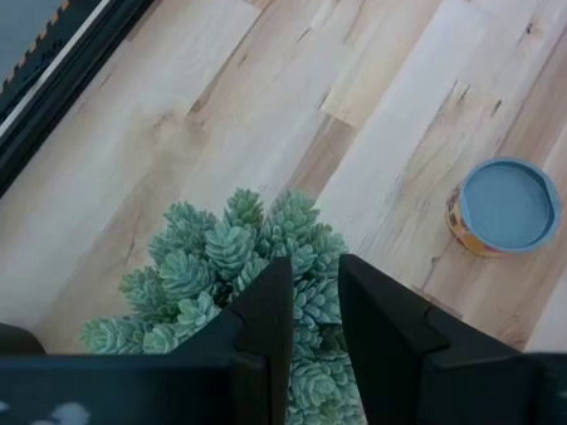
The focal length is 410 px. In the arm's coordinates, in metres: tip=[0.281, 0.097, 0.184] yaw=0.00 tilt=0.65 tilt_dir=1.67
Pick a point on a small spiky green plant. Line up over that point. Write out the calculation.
Small spiky green plant: at (235, 255)
Going straight down, the gripper lands at: (312, 295)
Offset right in the picture ≈ -0.032 m
Offset up in the picture ≈ 0.016 m
Picture right, in the arm's axes = (cos(yaw), sin(yaw)) = (cos(0.00), sin(0.00)) = (1.000, 0.000)
Picture up, in the arm's axes = (-sin(yaw), cos(yaw)) = (0.000, 1.000)
Move = offset right × picture right + offset up × picture up = -0.032 × (1.000, 0.000) + 0.016 × (0.000, 1.000) = (-0.032, 0.016) m
Goal = tip + move = (0.281, 0.097) + (-0.032, 0.016) = (0.249, 0.113) m
Distance to move = √((-0.032)² + 0.016²) = 0.036 m
Lined up to begin with (within 0.02 m)? 0.036 ≥ 0.02, so no
